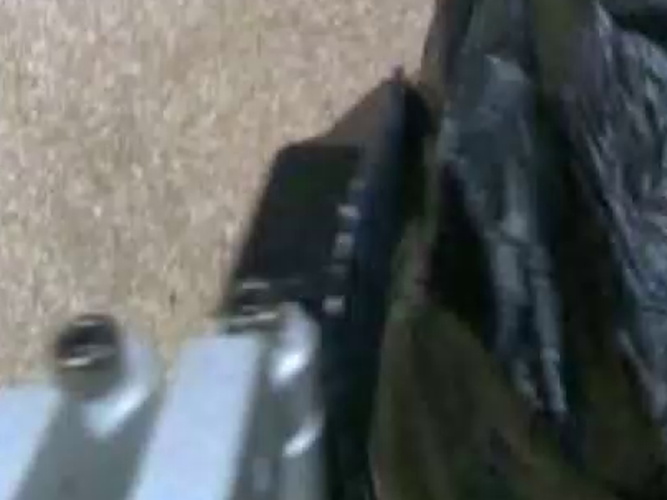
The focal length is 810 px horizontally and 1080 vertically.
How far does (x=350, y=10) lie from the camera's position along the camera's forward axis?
1.348 feet

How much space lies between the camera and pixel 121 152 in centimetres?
35.4

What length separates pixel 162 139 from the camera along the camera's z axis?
361 millimetres

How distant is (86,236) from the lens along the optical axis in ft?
1.119

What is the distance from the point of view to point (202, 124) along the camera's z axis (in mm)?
369

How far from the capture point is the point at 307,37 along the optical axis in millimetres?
399
